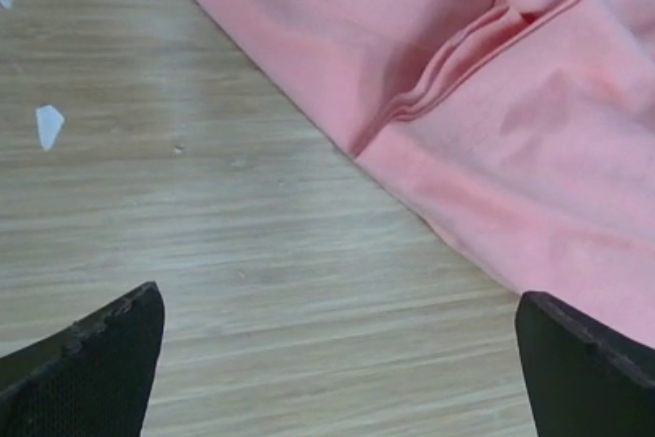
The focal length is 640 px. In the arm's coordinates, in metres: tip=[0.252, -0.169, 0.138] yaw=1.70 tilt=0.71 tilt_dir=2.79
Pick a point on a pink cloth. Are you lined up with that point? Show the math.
Pink cloth: at (489, 10)
Where the gripper would land if lowered straight down: (232, 195)
Error right in the image ≈ 0.092 m
Error up in the image ≈ 0.074 m
Image right, in the arm's axes = (cos(yaw), sin(yaw)) = (cos(1.70), sin(1.70)) = (-0.129, 0.992)
Image up, in the arm's axes = (-sin(yaw), cos(yaw)) = (-0.992, -0.129)
Move = error right × image right + error up × image up = 0.092 × (-0.129, 0.992) + 0.074 × (-0.992, -0.129) = (-0.085, 0.082) m
Target = tip + move = (0.252, -0.169) + (-0.085, 0.082) = (0.167, -0.087) m
Length of the move = √((-0.085)² + 0.082²) = 0.118 m
Lined up (within 0.02 m)? 0.118 ≥ 0.02, so no
